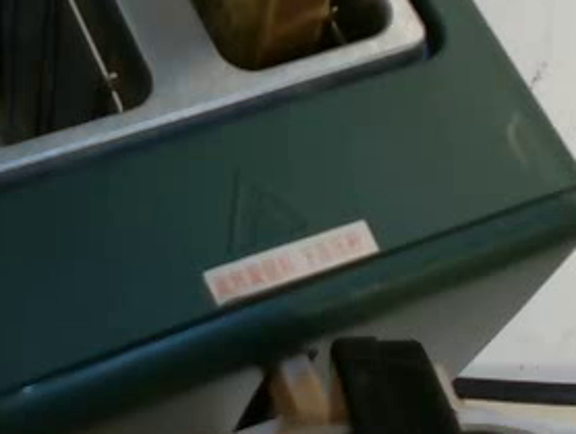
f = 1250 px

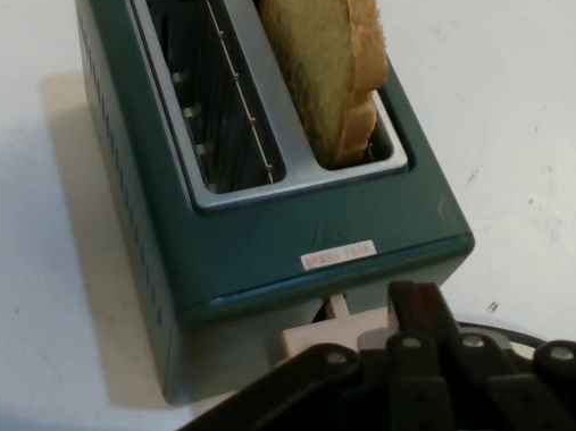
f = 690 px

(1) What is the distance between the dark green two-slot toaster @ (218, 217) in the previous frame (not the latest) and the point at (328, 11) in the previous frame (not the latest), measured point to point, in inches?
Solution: 2.2
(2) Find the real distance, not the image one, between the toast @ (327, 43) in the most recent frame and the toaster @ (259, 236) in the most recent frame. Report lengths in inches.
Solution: 3.2
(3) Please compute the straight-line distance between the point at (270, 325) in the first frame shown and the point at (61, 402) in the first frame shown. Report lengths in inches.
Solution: 1.4
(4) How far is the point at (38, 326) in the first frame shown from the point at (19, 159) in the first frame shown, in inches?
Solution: 1.1
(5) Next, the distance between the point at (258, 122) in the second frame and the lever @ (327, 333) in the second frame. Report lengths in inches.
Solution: 3.9
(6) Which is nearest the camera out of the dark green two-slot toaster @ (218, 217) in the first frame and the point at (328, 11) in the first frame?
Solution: dark green two-slot toaster @ (218, 217) in the first frame
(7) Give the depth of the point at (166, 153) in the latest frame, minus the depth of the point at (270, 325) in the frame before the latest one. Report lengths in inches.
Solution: 2.8
